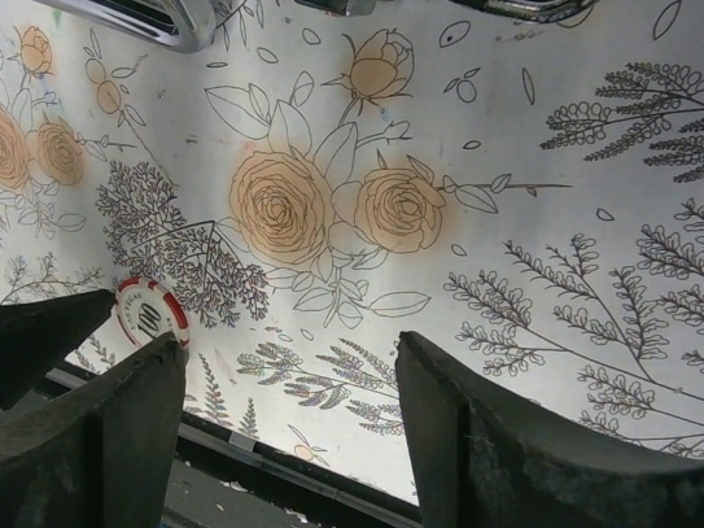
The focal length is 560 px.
Depth estimate for the point at 546,362, please. In mm, please. Roughly is fine. Reply in plain English. Answer: It's 164 mm away.
Could you estimate how far the point at 379,301 is from the camera in mm? Roughly is fine. Reply in plain English. Answer: Depth: 181 mm.
Which is more close to camera, the point at 610,101 or the point at 458,420? Reply in plain English. Answer: It looks like the point at 458,420 is nearer.
Say how much deeper the point at 293,230 sits than the point at 481,36. In mm, please. Roughly is fine. Reply in plain English. Answer: Around 46 mm, I think.
distance from the point at 293,230 to the point at 458,420 in mm? Roughly is fine. Reply in plain English. Answer: It's about 104 mm.
what depth is the point at 645,254 at
In mm, please. Roughly is fine. Reply in plain English. Answer: About 142 mm from the camera.
